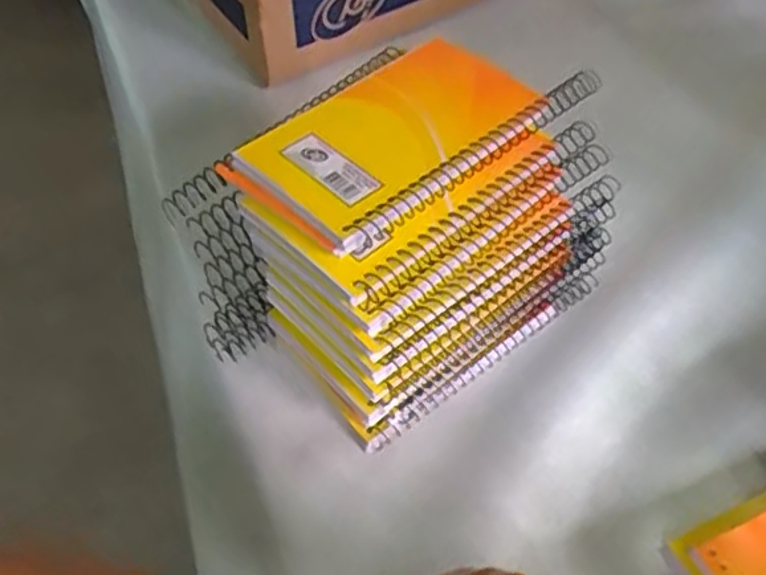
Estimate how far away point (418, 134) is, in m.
0.363
